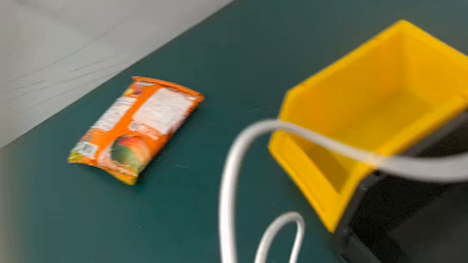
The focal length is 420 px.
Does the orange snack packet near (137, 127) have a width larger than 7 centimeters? Yes.
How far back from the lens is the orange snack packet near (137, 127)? Approximately 562 millimeters.
